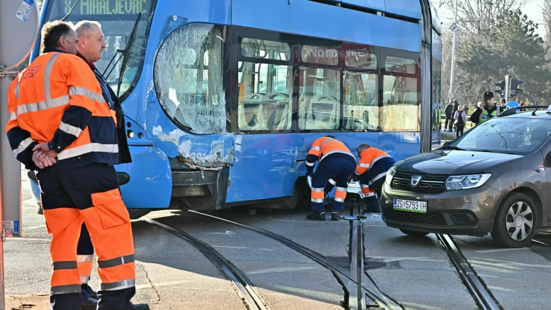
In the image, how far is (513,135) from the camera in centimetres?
917

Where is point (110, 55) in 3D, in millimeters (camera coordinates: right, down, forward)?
(-1881, -1127, 8711)

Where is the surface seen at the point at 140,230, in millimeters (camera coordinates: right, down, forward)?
(-1662, 924, 9391)

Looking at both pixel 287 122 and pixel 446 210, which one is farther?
pixel 287 122

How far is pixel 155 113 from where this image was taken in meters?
8.76

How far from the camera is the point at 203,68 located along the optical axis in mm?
9164

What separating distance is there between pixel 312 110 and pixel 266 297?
17.7ft

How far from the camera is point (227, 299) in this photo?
19.1 ft

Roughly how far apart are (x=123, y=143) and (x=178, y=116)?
12.8ft

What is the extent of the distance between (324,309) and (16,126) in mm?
2495

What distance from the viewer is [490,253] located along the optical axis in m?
8.14

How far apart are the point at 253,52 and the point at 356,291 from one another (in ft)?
14.6

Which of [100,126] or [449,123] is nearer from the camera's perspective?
[100,126]

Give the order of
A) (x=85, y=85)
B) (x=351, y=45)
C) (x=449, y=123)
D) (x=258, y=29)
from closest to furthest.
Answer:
1. (x=85, y=85)
2. (x=258, y=29)
3. (x=351, y=45)
4. (x=449, y=123)

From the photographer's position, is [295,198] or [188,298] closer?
[188,298]

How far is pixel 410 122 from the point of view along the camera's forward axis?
43.7ft

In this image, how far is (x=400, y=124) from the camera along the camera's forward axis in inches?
514

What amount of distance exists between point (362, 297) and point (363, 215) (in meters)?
5.36

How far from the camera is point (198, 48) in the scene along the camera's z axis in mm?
9102

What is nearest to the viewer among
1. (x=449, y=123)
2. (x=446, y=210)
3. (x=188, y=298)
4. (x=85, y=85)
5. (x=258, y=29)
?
(x=85, y=85)

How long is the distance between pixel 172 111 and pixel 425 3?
21.9ft

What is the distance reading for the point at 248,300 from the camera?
578 centimetres

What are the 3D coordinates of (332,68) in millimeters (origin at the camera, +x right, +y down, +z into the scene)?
(843, -1283, 11305)
